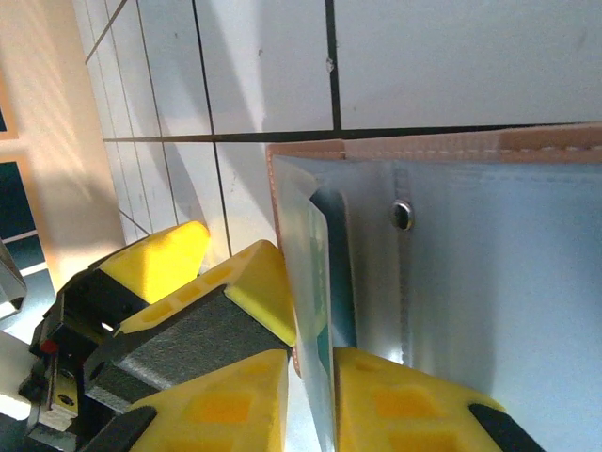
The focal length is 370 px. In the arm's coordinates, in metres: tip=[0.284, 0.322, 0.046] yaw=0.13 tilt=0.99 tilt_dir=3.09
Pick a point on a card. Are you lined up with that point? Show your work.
Card: at (337, 282)
Going straight down, the gripper lands at: (375, 336)
Offset right in the image ≈ -0.009 m
Offset up in the image ≈ 0.015 m
Image right, in the arm's axes = (cos(yaw), sin(yaw)) = (cos(0.13), sin(0.13)) = (0.992, 0.130)
Image up, in the arm's axes = (-sin(yaw), cos(yaw)) = (-0.130, 0.992)
Move = offset right · image right + offset up · image up = -0.009 · (0.992, 0.130) + 0.015 · (-0.130, 0.992) = (-0.011, 0.014) m
New position = tip + move = (0.284, 0.322) + (-0.011, 0.014) = (0.273, 0.336) m
Length of the move = √((-0.011)² + 0.014²) = 0.018 m
Lined up (within 0.02 m)? 0.018 < 0.02, so yes
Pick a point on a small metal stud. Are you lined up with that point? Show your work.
Small metal stud: at (403, 215)
Going straight down, the gripper lands at: (375, 336)
Offset right in the image ≈ 0.008 m
Offset up in the image ≈ 0.038 m
Image right, in the arm's axes = (cos(yaw), sin(yaw)) = (cos(0.13), sin(0.13)) = (0.992, 0.130)
Image up, in the arm's axes = (-sin(yaw), cos(yaw)) = (-0.130, 0.992)
Move = offset right · image right + offset up · image up = 0.008 · (0.992, 0.130) + 0.038 · (-0.130, 0.992) = (0.003, 0.039) m
New position = tip + move = (0.284, 0.322) + (0.003, 0.039) = (0.287, 0.361) m
Length of the move = √(0.003² + 0.039²) = 0.039 m
Lined up (within 0.02 m)? 0.039 ≥ 0.02, so no
